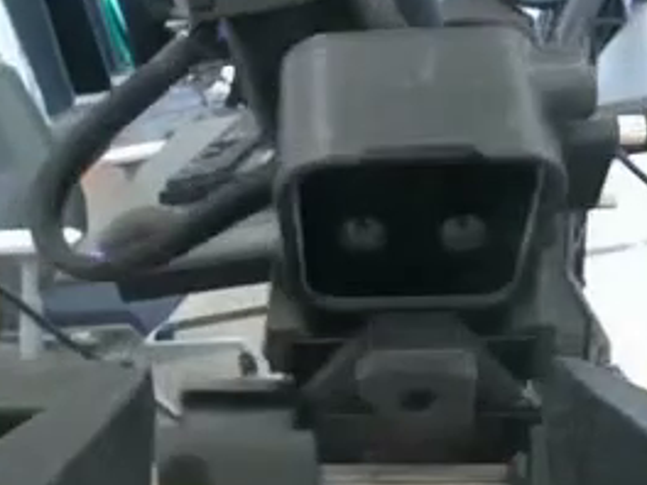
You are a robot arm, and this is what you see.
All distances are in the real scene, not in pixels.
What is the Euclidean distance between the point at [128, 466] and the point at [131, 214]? 83.7cm
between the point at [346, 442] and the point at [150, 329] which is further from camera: the point at [150, 329]
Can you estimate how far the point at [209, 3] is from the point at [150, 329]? 195.5cm
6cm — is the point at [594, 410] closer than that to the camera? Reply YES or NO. NO
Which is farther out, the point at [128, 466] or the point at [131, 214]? the point at [131, 214]
